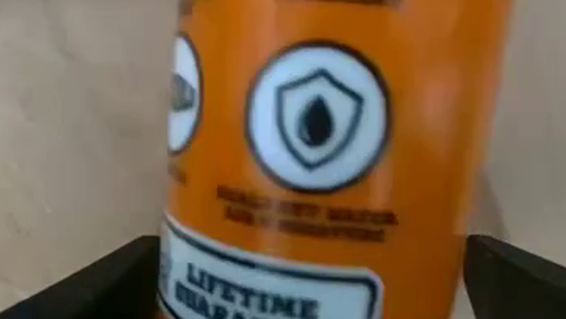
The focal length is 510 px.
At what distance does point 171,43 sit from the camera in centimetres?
10.5

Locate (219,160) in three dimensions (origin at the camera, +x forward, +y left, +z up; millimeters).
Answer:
(65, 8, 0)

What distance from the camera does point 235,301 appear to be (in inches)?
2.60

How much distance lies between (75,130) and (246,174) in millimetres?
59

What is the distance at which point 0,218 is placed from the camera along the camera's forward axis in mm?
109

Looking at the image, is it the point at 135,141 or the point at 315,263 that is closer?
the point at 315,263

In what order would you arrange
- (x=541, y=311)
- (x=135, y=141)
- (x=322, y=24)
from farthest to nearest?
(x=135, y=141), (x=541, y=311), (x=322, y=24)

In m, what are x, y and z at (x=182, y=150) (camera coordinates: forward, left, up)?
(0.069, 0.014, 0.001)

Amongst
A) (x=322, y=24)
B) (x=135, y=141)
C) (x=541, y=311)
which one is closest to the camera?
(x=322, y=24)

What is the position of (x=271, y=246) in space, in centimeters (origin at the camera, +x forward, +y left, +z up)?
(6.4, 0.2, -1.1)

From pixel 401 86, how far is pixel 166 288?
0.145ft

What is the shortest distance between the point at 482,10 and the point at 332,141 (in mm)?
25

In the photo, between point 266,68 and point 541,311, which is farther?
point 541,311

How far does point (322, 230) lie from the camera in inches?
2.48

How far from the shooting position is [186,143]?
0.068 meters

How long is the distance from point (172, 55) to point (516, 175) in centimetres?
8.1

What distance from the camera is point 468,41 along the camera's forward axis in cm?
6.3

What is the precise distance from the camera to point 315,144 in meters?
0.061

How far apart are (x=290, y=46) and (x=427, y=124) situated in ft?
0.064

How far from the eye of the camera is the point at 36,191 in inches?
4.27

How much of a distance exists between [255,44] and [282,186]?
0.057 ft

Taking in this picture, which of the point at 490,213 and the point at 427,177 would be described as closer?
the point at 427,177

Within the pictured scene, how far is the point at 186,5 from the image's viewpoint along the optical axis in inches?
2.65
